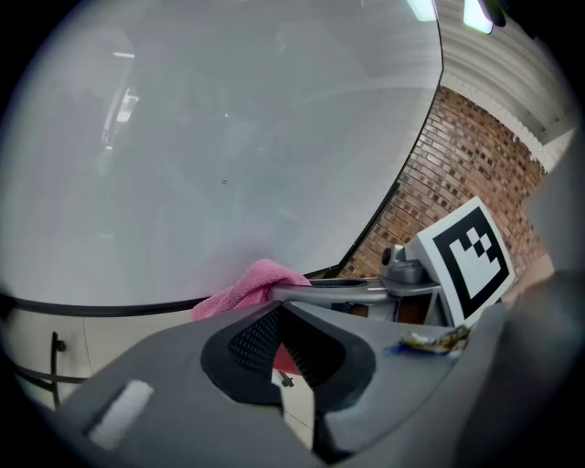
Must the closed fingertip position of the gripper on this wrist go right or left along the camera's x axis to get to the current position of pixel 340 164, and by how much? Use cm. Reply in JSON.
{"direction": "right", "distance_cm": 6.6}

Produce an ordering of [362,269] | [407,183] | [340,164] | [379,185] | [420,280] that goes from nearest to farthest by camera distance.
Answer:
1. [420,280]
2. [340,164]
3. [379,185]
4. [407,183]
5. [362,269]

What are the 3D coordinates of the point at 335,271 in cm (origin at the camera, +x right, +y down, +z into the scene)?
(15.3, 13.1, 48.6)

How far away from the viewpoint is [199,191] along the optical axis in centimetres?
11.7

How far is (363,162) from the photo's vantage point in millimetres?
229

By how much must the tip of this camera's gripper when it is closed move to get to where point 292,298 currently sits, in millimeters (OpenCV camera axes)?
(-9, 2, 5)

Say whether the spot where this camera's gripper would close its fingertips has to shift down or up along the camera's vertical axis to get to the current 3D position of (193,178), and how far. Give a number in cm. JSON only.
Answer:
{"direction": "up", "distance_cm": 10.6}

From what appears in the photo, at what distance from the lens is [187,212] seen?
11.9cm

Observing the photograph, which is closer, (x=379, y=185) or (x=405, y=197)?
(x=379, y=185)

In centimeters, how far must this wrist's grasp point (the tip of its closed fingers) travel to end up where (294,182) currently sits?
13.9

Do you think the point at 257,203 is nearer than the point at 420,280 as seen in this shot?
No

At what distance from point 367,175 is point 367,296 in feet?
0.868

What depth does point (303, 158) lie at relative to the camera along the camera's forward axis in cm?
16.1

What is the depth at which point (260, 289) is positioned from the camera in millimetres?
127

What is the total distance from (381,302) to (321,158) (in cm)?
17.9

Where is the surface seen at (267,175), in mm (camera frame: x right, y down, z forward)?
(-31, -69, 151)

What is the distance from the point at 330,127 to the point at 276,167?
9.5 centimetres

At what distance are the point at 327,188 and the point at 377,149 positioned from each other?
0.513 feet

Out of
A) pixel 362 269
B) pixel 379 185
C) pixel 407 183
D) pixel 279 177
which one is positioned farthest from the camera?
pixel 362 269

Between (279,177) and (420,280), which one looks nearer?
(420,280)

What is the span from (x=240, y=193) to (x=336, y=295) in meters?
0.138

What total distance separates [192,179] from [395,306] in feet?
0.649

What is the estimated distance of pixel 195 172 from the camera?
0.106 metres

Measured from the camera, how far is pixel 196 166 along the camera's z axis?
10.4 cm

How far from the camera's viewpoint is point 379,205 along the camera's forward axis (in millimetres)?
375

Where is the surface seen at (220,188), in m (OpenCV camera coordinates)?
(-0.075, -0.047, 0.128)

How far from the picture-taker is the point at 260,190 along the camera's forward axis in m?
0.156
